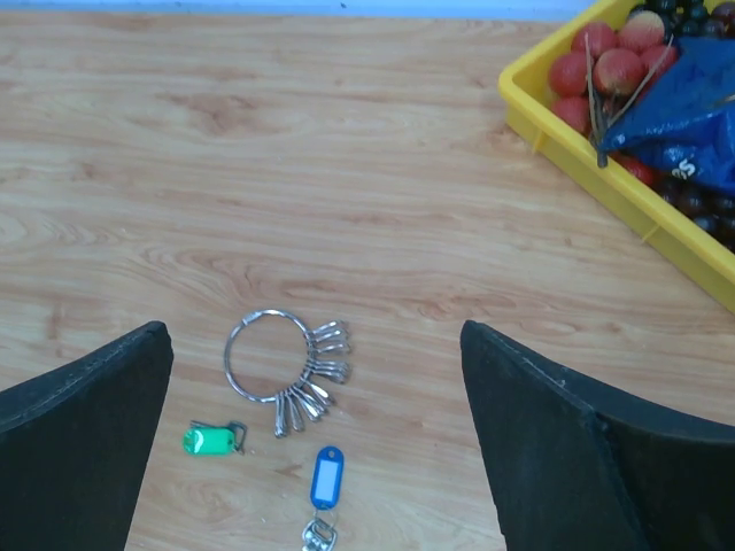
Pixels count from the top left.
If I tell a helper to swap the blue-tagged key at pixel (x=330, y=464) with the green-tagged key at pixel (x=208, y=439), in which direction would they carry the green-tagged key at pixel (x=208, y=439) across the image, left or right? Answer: right
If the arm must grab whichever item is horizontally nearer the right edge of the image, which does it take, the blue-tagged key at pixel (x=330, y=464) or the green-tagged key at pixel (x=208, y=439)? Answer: the blue-tagged key
